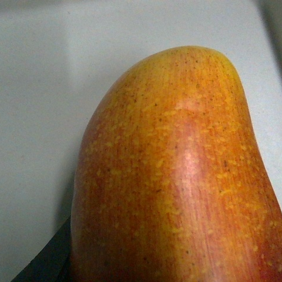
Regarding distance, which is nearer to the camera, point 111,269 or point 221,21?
point 111,269

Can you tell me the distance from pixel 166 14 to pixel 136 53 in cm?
2.8

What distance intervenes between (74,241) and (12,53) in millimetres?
110

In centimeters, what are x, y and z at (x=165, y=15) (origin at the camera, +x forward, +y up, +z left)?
(13.0, 6.9, -1.3)

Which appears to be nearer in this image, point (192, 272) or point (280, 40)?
point (192, 272)

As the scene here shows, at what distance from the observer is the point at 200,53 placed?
0.07 m

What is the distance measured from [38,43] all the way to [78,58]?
24mm

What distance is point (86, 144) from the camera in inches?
2.64

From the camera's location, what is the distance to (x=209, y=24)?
0.13 m

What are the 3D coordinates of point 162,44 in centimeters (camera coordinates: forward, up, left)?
(12.7, 5.2, -1.2)

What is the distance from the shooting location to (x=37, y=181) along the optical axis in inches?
4.40

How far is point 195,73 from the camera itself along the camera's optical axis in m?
0.06

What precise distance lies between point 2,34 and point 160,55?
106 mm

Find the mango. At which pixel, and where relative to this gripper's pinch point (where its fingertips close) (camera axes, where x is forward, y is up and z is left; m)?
(180, 170), offset (-0.046, 0.018, 0.002)

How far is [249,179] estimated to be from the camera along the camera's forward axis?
57mm

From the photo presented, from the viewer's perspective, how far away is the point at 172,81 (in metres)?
0.06

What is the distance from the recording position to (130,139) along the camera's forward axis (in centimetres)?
5.8
